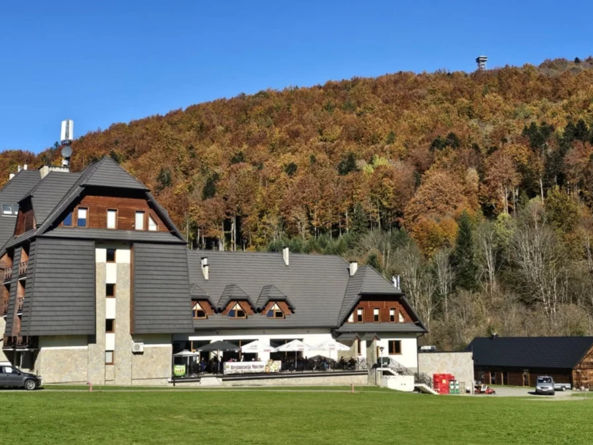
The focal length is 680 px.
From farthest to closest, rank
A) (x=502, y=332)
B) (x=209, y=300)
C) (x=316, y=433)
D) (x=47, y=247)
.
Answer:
(x=502, y=332), (x=209, y=300), (x=47, y=247), (x=316, y=433)

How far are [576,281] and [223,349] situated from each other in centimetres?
4767

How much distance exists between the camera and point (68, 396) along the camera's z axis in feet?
103

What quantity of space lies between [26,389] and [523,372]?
146ft

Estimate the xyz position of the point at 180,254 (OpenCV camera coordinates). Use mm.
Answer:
(-8200, 2281, 48289)

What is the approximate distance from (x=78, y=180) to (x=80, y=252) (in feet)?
20.1

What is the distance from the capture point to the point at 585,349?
192 feet

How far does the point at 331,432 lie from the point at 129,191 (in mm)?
29820

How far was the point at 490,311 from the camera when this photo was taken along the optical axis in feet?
255

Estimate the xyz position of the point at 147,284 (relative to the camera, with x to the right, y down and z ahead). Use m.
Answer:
(-10.06, 4.20, 46.42)

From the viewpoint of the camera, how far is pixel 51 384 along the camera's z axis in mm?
41118

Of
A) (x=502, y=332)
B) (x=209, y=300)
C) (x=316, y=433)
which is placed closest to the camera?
(x=316, y=433)

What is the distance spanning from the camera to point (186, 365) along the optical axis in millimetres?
48309

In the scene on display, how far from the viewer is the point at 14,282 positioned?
46121mm

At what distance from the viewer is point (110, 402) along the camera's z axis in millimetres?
28303

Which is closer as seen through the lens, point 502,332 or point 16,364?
point 16,364

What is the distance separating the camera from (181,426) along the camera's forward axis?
72.2ft

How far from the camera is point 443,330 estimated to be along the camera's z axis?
76025 millimetres

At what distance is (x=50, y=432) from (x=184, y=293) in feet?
91.8

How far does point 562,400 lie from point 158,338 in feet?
86.5

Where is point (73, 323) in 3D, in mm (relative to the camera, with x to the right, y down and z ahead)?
(-13912, 6294, 42852)

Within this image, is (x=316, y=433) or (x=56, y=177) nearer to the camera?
(x=316, y=433)

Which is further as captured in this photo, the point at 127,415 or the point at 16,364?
the point at 16,364
